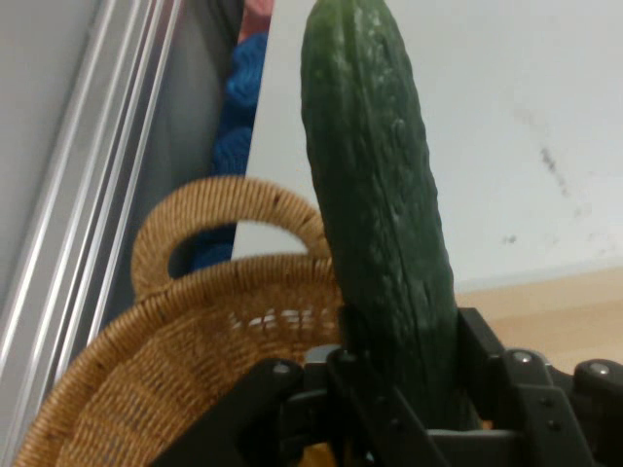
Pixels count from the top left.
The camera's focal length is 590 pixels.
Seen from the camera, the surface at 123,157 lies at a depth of 463 millimetres.
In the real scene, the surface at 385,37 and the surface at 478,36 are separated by 351 millimetres, point to point.
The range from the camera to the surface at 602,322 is 344 millimetres.
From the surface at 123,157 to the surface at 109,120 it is 36 millimetres.
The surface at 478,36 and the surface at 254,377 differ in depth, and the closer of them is the surface at 254,377.
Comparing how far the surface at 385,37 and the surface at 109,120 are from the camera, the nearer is the surface at 385,37.
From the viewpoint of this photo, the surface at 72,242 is 424 millimetres away.
